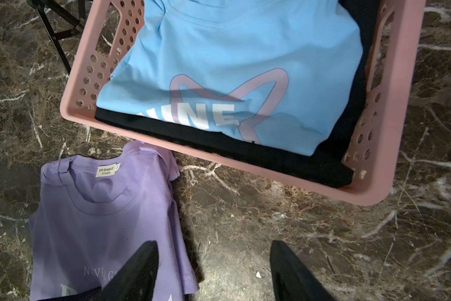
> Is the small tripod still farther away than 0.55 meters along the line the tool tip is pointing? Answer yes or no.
No.
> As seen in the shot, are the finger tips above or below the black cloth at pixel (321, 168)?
Below.
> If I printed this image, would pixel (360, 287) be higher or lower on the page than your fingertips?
Lower.
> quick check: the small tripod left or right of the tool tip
left
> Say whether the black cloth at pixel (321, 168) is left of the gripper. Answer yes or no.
No.
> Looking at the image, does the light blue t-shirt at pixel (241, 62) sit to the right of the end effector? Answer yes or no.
Yes.
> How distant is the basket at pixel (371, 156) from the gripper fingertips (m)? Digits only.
0.134
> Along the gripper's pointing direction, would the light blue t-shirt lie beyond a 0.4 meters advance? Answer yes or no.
No.
